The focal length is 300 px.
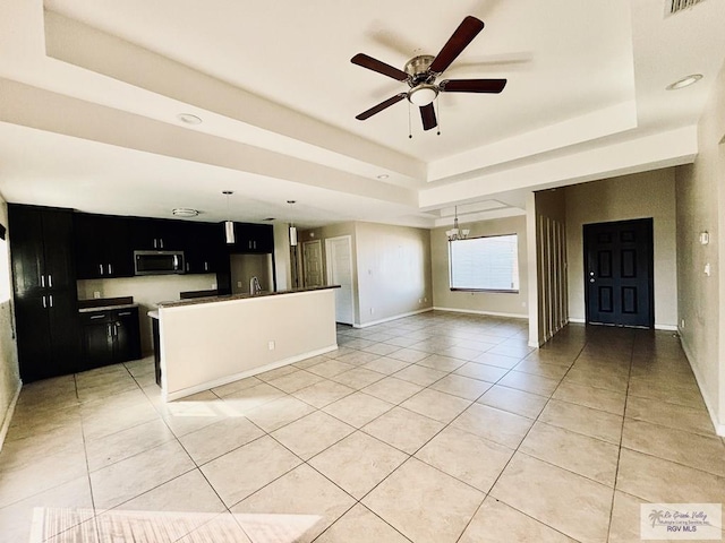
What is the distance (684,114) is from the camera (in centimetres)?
271

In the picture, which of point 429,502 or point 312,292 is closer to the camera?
point 429,502

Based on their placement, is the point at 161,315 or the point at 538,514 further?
the point at 161,315

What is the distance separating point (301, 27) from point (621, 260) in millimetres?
6900

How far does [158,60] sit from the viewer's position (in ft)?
6.45

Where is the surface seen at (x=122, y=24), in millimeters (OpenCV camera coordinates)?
(-1372, -1417, 1717)

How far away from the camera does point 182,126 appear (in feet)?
8.29

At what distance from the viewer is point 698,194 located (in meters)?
3.11

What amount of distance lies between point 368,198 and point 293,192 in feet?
3.65

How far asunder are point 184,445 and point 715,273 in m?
4.57

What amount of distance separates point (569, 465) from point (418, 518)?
1.16 meters

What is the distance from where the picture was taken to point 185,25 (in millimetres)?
1736

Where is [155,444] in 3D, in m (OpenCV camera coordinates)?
(-1.74, 1.45, 2.52)

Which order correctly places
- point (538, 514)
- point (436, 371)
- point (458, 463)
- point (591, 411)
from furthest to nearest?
point (436, 371)
point (591, 411)
point (458, 463)
point (538, 514)

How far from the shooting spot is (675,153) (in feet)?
10.00

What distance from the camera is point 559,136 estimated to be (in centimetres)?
325

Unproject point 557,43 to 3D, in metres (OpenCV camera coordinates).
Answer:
(1.31, -1.53, 2.01)

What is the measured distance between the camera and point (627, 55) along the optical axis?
214 centimetres

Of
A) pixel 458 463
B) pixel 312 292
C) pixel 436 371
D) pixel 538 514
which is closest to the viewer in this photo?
pixel 538 514

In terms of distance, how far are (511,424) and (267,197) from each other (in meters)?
3.83

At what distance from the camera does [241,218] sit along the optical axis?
19.6 ft

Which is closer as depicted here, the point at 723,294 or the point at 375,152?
the point at 723,294

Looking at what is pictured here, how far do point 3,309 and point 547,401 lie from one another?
607 centimetres
